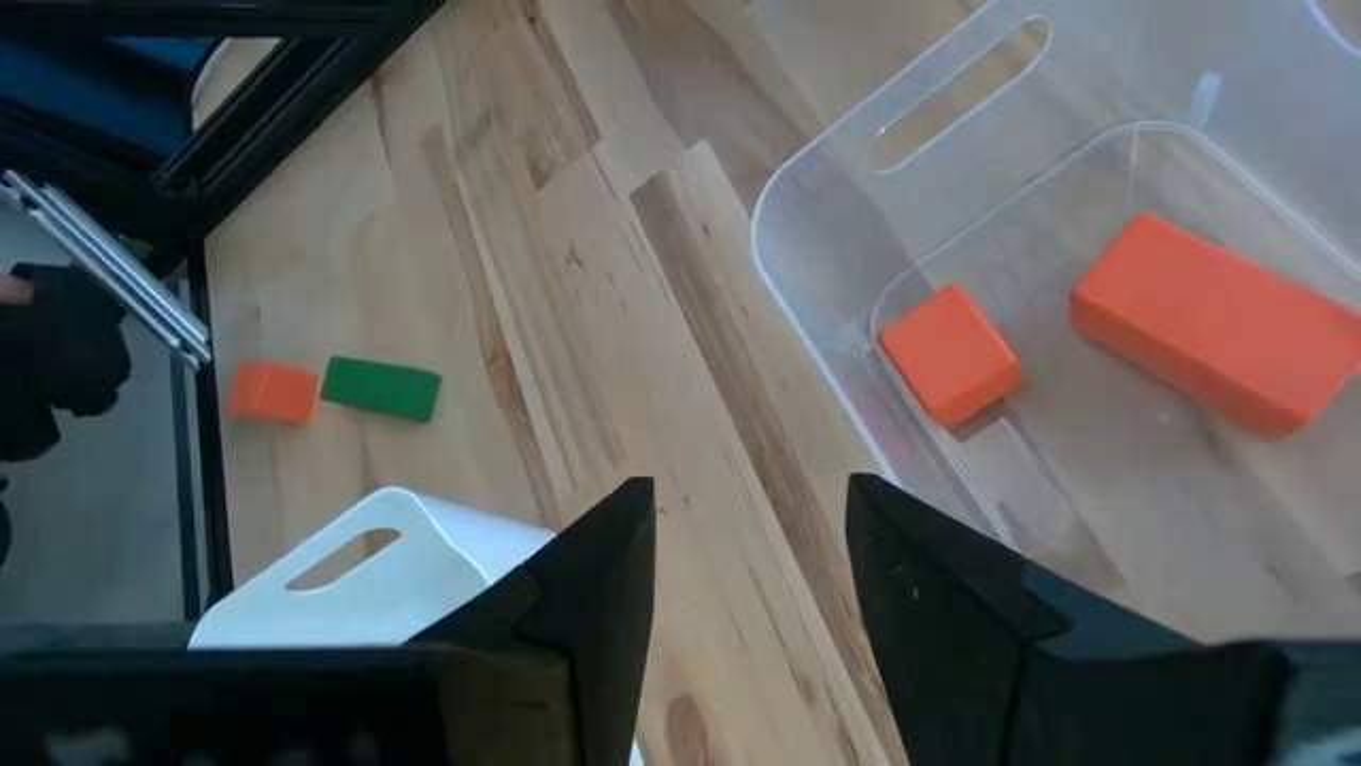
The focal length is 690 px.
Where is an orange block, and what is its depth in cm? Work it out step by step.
Position in the image: (951, 358)
Edge pixels: (917, 308), (985, 405)
Span in pixels = sqrt((985 - 917)^2 + (405 - 308)^2) = 118 px
Actual span ≈ 3.6 cm
Distance = focal length * actual span / span in pixels = 690 * 3.6 / 118 = 21.1 cm
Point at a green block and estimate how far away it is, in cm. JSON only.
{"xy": [375, 386], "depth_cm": 36.3}
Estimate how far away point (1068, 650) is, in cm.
5.6
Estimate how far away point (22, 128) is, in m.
0.422
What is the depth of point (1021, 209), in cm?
23.8
